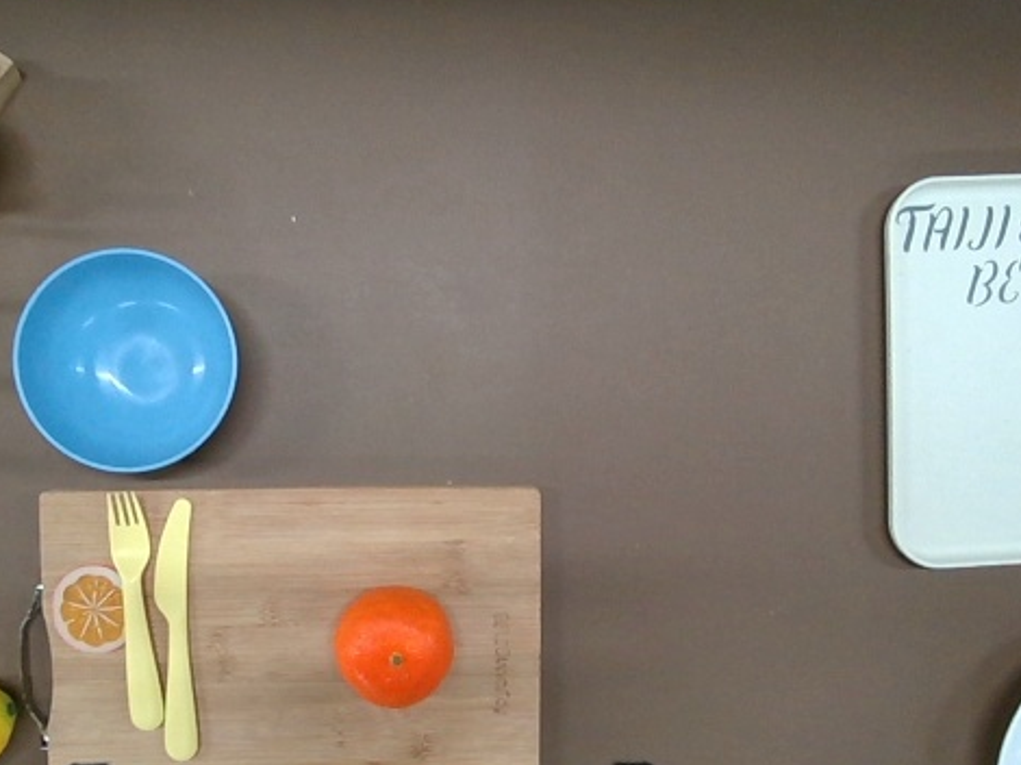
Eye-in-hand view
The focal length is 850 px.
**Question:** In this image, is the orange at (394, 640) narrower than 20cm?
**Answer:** yep

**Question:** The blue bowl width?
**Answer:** Probably around 13cm.

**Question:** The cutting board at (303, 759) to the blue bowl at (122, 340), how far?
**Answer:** 30cm

